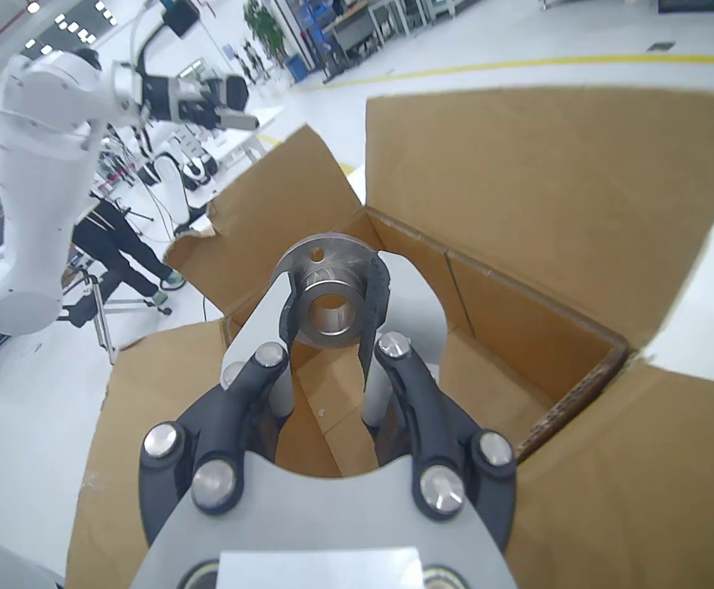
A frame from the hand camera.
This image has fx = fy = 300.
### I need to know which of the point at (558, 192) and the flanged metal bushing at (328, 261) is farther from the camera.
the point at (558, 192)

### For this image, determine the depth of the point at (481, 252).
about 23.2 cm

### What's the extra depth of the point at (310, 184) beyond the point at (470, 482)?
about 28.4 cm

### Which is closer: the point at (258, 339), the point at (241, 15)?
the point at (258, 339)

### What's the depth of the point at (354, 223) in this frame?
about 38.3 cm

